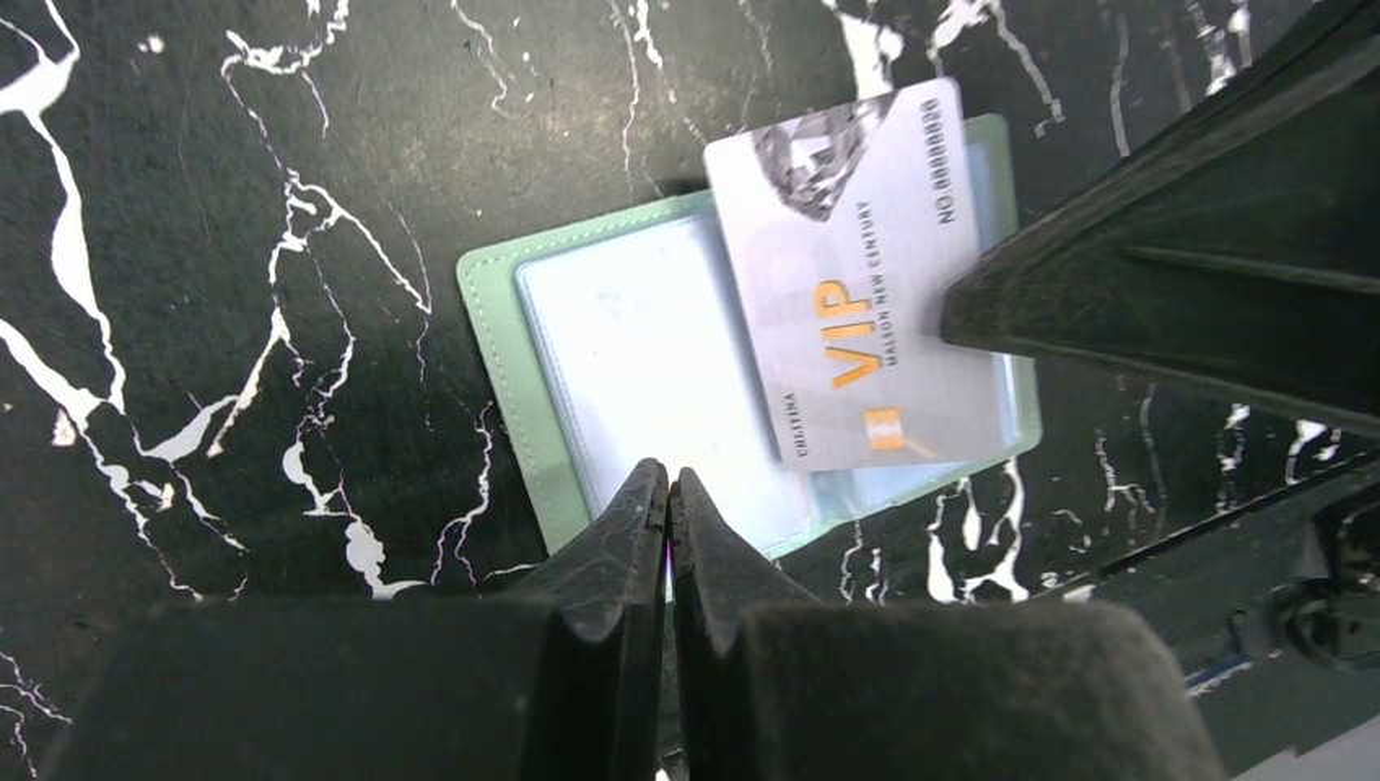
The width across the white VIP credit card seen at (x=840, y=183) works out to 5.1 cm.
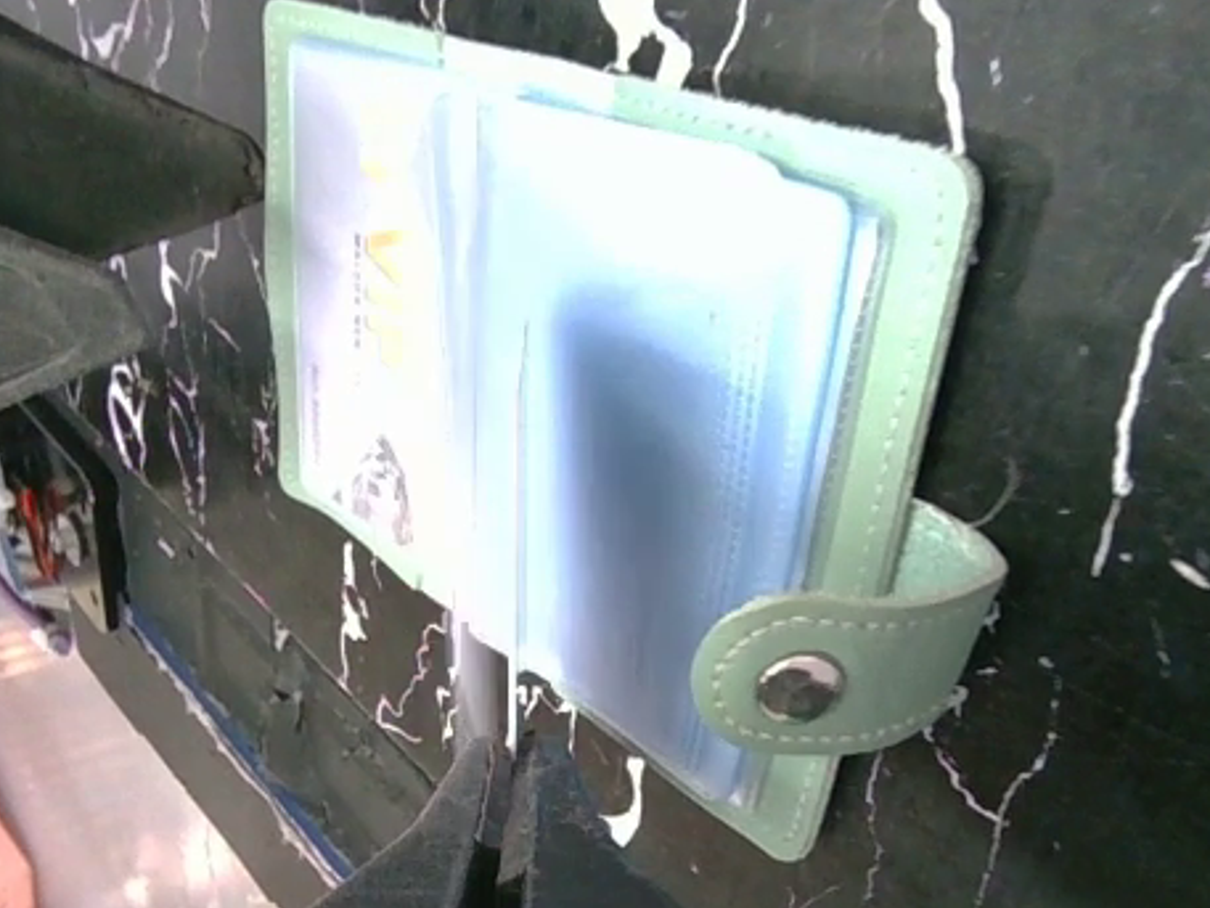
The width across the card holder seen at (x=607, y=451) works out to 9.8 cm.
